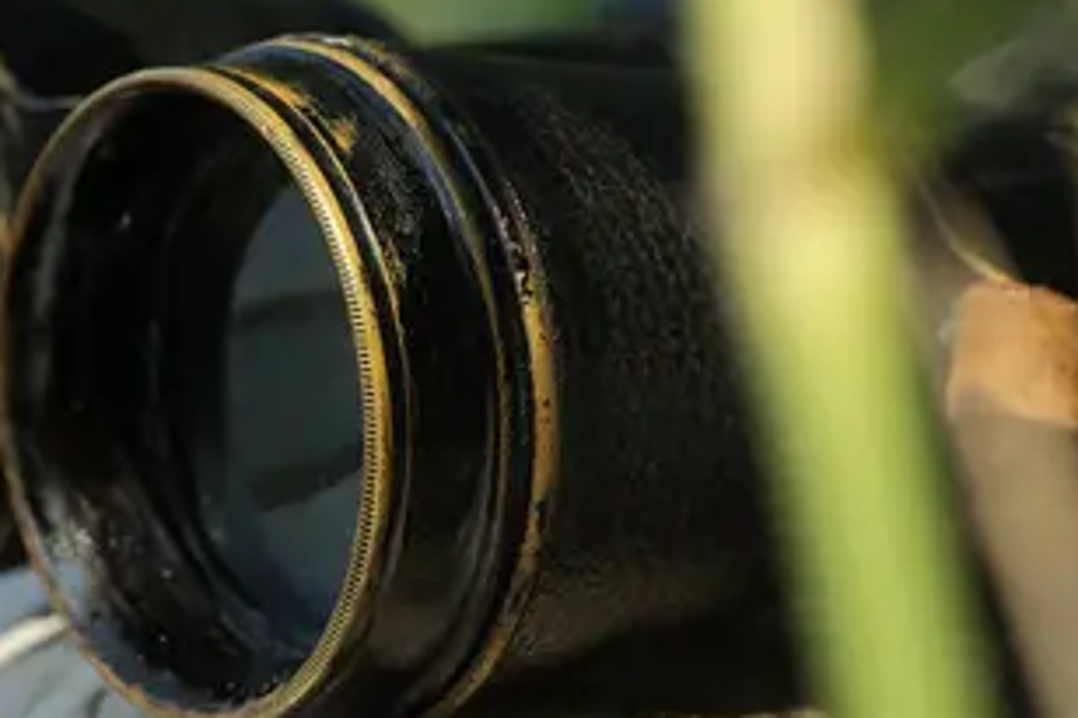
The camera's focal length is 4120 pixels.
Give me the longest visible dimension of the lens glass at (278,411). That's around 4.4 cm.
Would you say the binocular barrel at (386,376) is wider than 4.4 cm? yep
